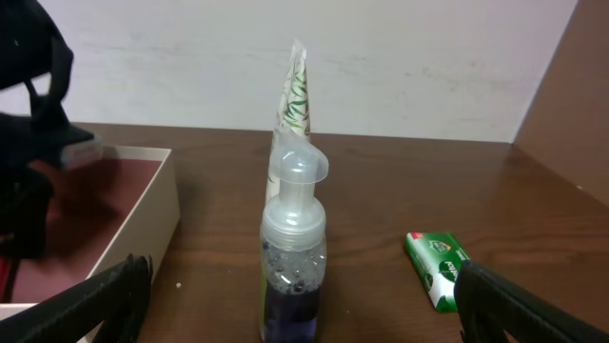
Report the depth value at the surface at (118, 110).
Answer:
I'd say 569 mm.
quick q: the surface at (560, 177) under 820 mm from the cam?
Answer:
yes
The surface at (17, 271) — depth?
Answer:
Roughly 286 mm from the viewpoint.
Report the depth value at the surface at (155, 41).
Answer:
It's roughly 512 mm from the lens.
